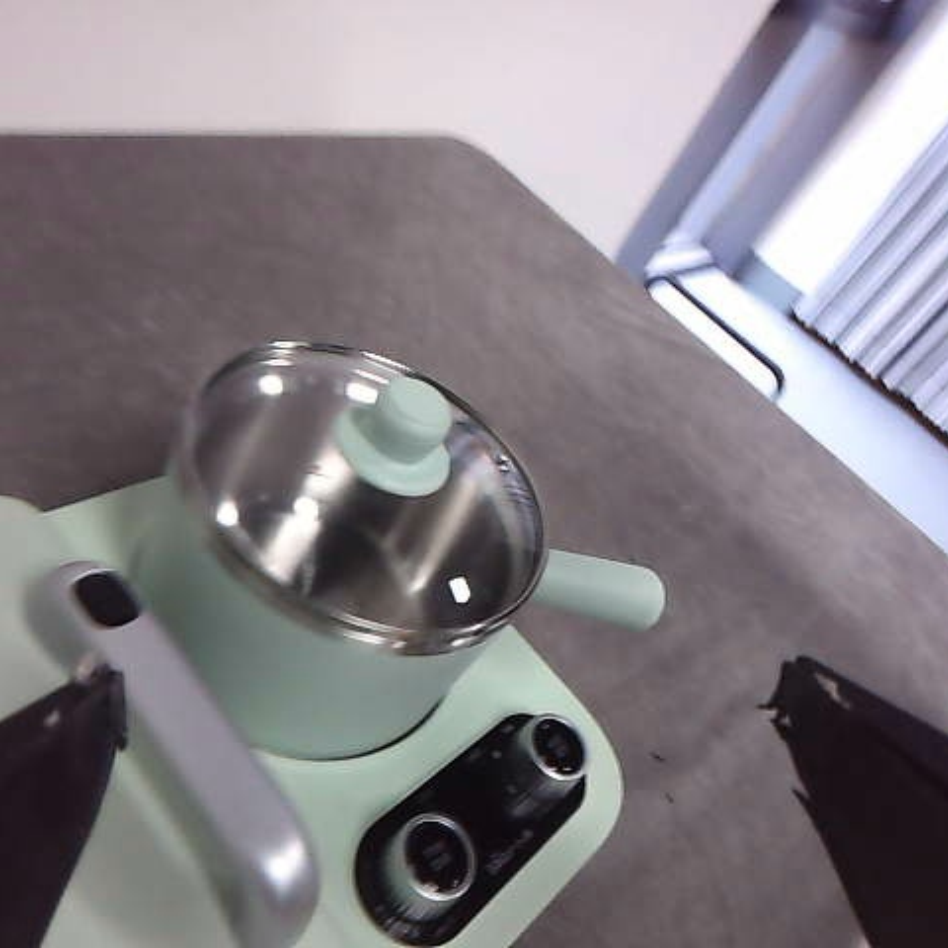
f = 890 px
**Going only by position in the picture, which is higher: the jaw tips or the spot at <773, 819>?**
the jaw tips

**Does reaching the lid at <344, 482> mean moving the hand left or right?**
left

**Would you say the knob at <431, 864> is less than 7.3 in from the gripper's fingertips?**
no

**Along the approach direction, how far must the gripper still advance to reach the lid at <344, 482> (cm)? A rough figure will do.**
around 22 cm

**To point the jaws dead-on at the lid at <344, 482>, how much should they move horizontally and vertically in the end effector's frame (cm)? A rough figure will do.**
left: 4 cm, down: 5 cm

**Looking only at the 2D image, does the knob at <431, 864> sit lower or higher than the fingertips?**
lower

